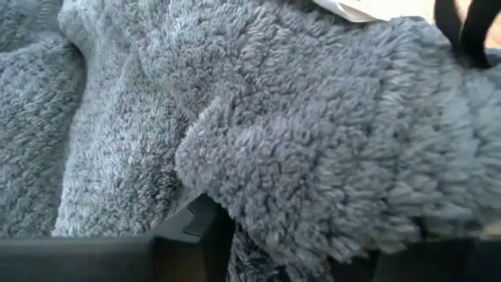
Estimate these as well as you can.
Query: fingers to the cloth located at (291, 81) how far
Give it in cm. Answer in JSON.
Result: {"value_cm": 5.0}
